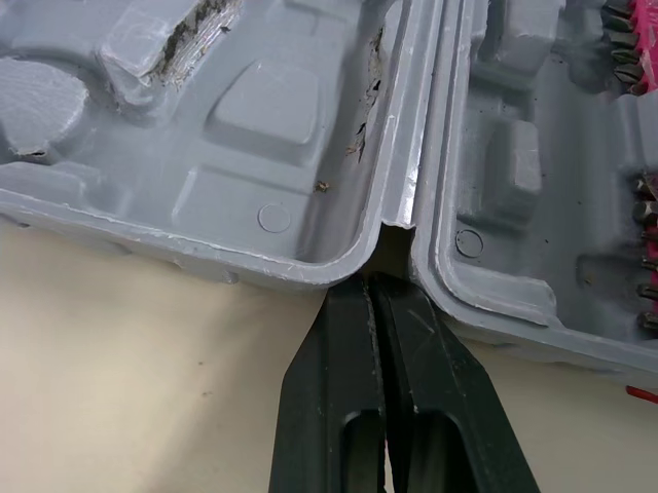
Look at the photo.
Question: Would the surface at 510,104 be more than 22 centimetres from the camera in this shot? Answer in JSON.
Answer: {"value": false}

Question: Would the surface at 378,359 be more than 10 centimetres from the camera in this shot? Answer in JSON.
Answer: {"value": false}

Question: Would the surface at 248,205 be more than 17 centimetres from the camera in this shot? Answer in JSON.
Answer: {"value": false}

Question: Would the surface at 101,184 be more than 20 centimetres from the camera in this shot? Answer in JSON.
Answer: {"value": false}

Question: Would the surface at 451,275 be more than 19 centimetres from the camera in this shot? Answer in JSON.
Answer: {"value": false}

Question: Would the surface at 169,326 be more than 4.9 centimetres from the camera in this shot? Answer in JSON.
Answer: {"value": true}

